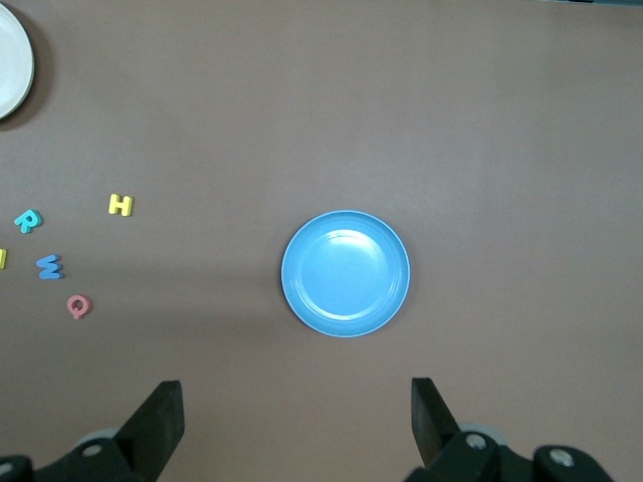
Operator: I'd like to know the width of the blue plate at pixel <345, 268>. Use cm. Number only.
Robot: 19.7
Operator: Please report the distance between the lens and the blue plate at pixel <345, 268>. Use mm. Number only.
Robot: 618
